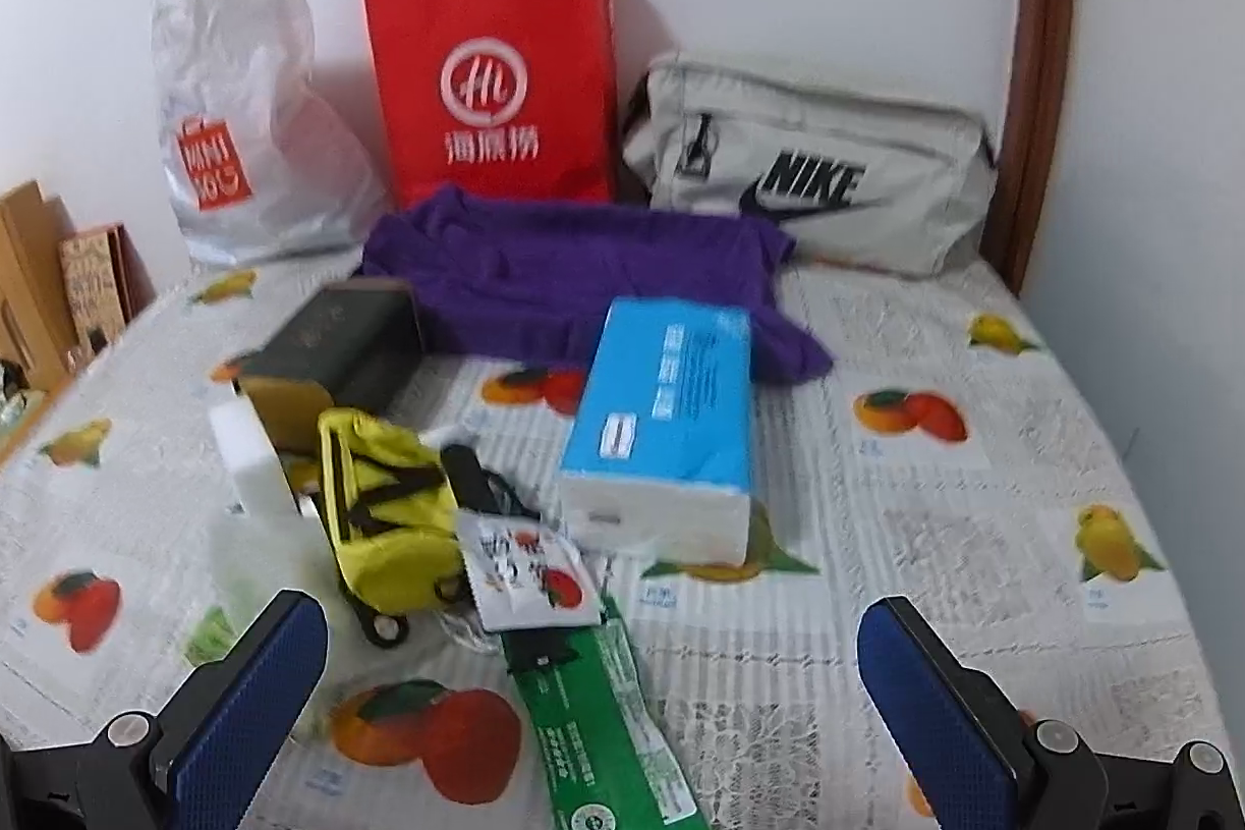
**Which would the camera see as farther away: the purple towel or the tissue pack?**
purple towel

**Distance from the tissue pack at x=663, y=407 to the purple towel at x=580, y=275 (inches)? A rough figure will do. Number only.**
10

**Could you tell me the width of the tissue pack (inches)? A rough figure will do. Number only.**
3

